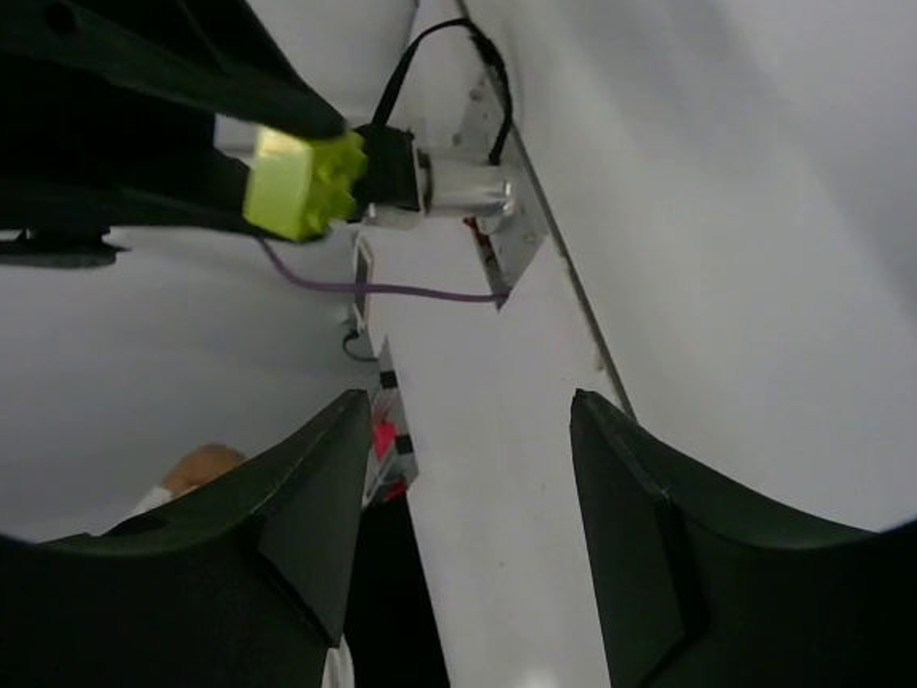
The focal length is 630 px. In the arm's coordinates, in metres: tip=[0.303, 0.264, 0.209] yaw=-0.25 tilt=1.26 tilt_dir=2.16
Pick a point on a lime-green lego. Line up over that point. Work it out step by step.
Lime-green lego: at (300, 178)
Where the gripper would land: right of the image
Error right in the image: about -0.071 m
Error up in the image: about 0.054 m
Image right, in the arm's axes = (cos(yaw), sin(yaw)) = (cos(-0.25), sin(-0.25)) = (0.969, -0.247)
Image up, in the arm's axes = (-sin(yaw), cos(yaw)) = (0.247, 0.969)
Move = error right * image right + error up * image up = -0.071 * (0.969, -0.247) + 0.054 * (0.247, 0.969) = (-0.055, 0.070) m
New position = tip + move = (0.303, 0.264) + (-0.055, 0.070) = (0.248, 0.334) m
Distance to move = sqrt((-0.055)^2 + 0.070^2) = 0.089 m
Lined up before moving (within 0.02 m)? 0.089 >= 0.02, so no
